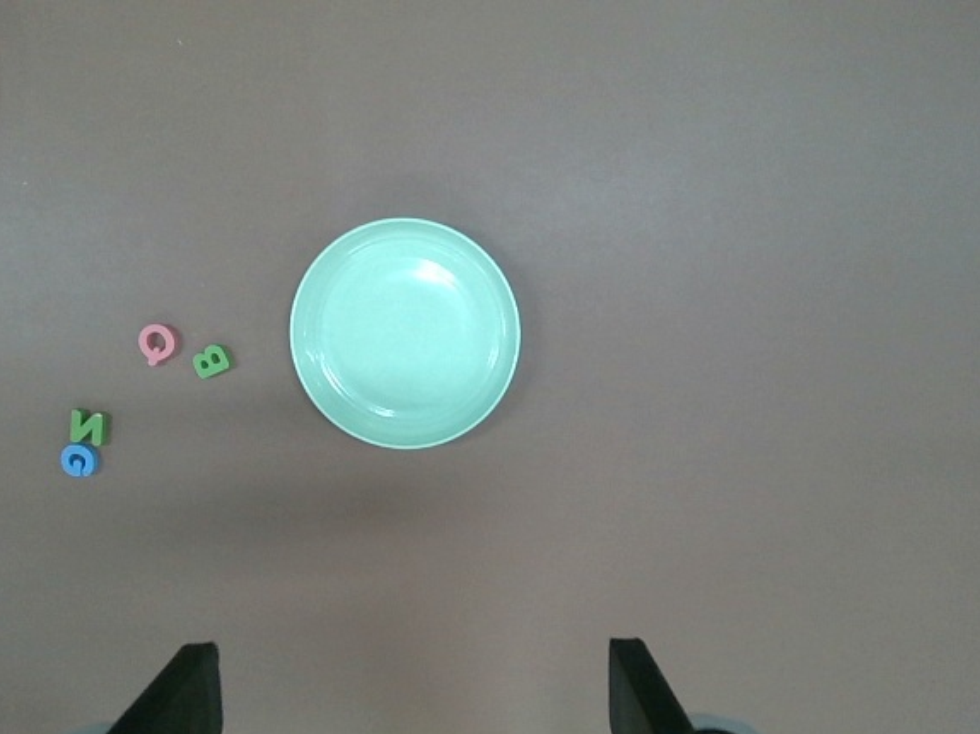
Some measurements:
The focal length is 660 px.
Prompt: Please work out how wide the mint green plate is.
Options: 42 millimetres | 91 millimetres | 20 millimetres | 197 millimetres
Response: 197 millimetres

